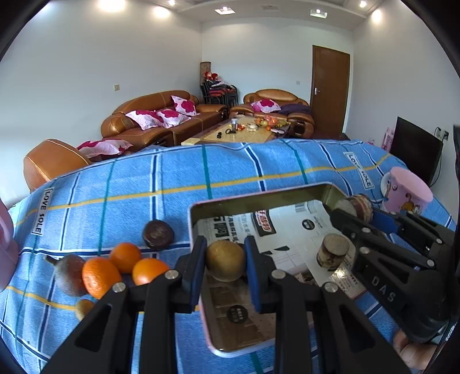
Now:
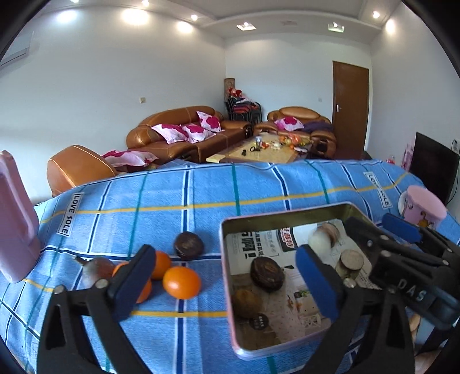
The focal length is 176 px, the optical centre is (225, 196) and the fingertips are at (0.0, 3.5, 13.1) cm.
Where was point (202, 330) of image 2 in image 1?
[178, 326]
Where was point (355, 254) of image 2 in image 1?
[340, 238]
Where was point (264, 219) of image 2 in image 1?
[238, 202]
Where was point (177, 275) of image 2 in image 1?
[146, 268]
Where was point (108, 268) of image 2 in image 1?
[78, 265]
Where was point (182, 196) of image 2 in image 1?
[150, 181]
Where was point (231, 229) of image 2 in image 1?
[201, 214]
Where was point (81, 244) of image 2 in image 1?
[54, 242]
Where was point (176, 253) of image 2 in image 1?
[146, 244]
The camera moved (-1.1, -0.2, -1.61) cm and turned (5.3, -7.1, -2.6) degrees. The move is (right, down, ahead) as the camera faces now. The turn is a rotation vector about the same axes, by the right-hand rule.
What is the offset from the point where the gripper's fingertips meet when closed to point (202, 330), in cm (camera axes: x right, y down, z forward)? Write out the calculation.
Same point in image 1: (178, 326)
Lens distortion: large, but it has little effect on this depth
Corrected for the turn = (178, 326) rotated by (-5.3, 7.1, 2.6) degrees = (192, 347)
Shift in y = 347 − 330 = 17 px
Pixels from centre = 347 − 196 = 151 px
Depth = (focal length × move down − pixels from centre × move ahead) ÷ shift = (176 × (-0.2) − 151 × (-1.61)) ÷ 17 = (-35.2 − (-243.11)) ÷ 17 = 207.91 ÷ 17 = 12.2 cm
Right of the camera ≈ -2.0 cm
Down from the camera ≈ 11.8 cm
From the fingertips = (right, down, depth) − fingertips = (-2.0, 11.8, 12.2) − (0.0, 3.5, 13.1) = (-2.0, 8.3, -0.9) cm
If I closed now, would that point be between the fingertips? no
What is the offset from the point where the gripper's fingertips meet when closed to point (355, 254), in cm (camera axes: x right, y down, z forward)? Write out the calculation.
Same point in image 1: (340, 238)
Lens distortion: too large to triangulate
Depth ≈ 15.3 cm
Right of the camera ≈ 15.0 cm
Down from the camera ≈ 6.6 cm
From the fingertips = (right, down, depth) − fingertips = (15.0, 6.6, 15.3) − (0.0, 3.5, 13.1) = (15.0, 3.1, 2.2) cm
If I closed now, would that point be between the fingertips? no
